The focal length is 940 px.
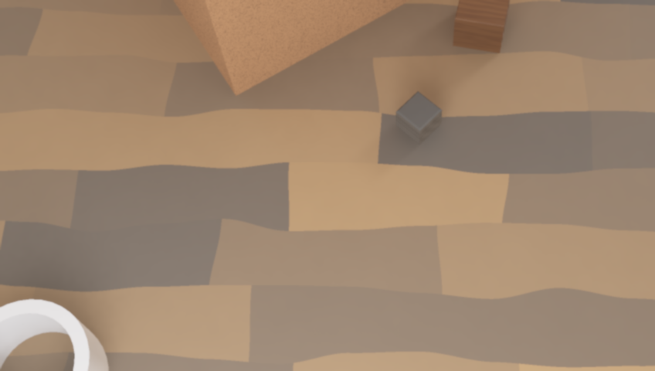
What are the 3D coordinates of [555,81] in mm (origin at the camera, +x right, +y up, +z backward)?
(191, 87, -782)

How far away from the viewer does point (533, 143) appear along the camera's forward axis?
0.76 metres

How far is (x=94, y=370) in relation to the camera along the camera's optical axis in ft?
2.20

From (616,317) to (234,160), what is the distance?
1.065 ft

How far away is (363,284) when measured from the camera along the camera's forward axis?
719 mm

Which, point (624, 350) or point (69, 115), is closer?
point (624, 350)

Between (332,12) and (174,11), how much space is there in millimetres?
156

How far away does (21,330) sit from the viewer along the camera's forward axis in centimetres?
70.5

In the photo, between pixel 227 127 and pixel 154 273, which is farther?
pixel 227 127

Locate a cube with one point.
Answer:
(419, 117)

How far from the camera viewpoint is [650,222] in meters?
0.72

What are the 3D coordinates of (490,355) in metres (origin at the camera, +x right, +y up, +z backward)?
(0.120, -0.125, -0.688)

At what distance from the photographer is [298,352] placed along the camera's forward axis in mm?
700

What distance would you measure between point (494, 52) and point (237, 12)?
0.23 meters

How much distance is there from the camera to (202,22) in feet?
2.46

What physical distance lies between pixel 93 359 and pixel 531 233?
0.34 m

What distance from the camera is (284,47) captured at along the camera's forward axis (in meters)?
0.78

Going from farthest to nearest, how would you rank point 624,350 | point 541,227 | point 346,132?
point 346,132 > point 541,227 > point 624,350

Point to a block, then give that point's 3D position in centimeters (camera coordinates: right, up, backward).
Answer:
[480,24], at (12.6, 13.2, -76.6)
